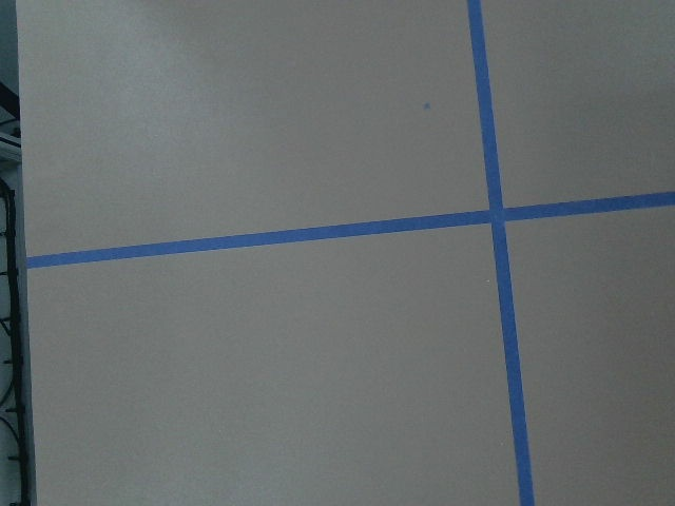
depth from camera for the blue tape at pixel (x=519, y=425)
That's 36.0 cm.

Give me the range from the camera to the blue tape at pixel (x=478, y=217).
It's roughly 37.2 cm from the lens.

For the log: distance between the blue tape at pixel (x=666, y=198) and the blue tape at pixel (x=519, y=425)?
approx 19.6 cm

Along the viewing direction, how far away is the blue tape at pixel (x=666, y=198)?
Estimated at 35.4 cm.

